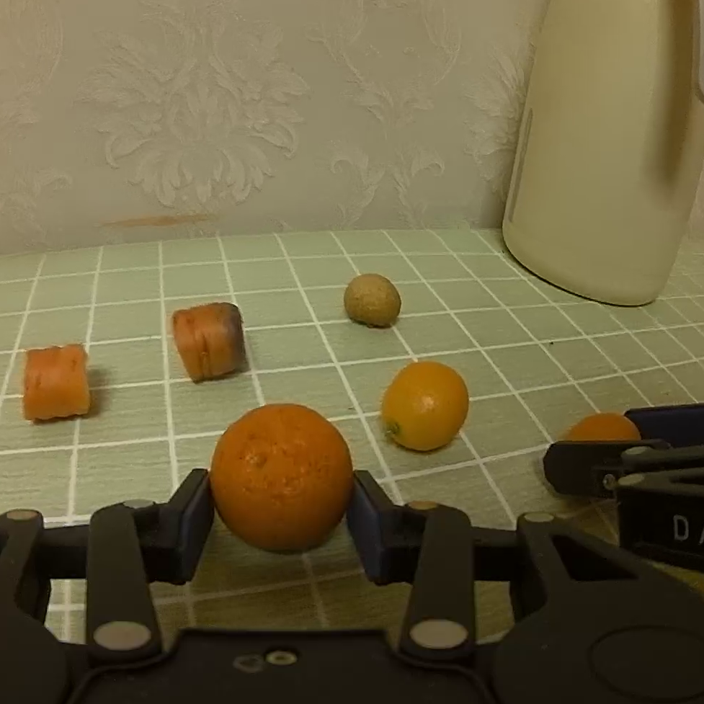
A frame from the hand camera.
If someone pokes the right side of the cream thermos jug from the camera's perspective, does it slide closer or farther with respect to the big orange @ (282, 478)? Closer.
With zero at the image's left edge, would a horizontal ruler reading at the cream thermos jug exceed one at the big orange @ (282, 478)? Yes.
If the photo were read like a map with north at the top, which of the big orange @ (282, 478) or the brownish round fruit @ (372, 301) would be further south? The big orange.
Picture a shutter sliding down over the image from the top. Which gets covered first: the cream thermos jug or the brownish round fruit @ (372, 301)? The cream thermos jug.
Tearing strips off a print of this image starting at its top, which of the cream thermos jug or the big orange @ (282, 478) is torn away first? The cream thermos jug.
Suppose the brownish round fruit @ (372, 301) and the big orange @ (282, 478) traded spots. Would the brownish round fruit @ (372, 301) then be nearer the camera than the big orange @ (282, 478)? Yes.
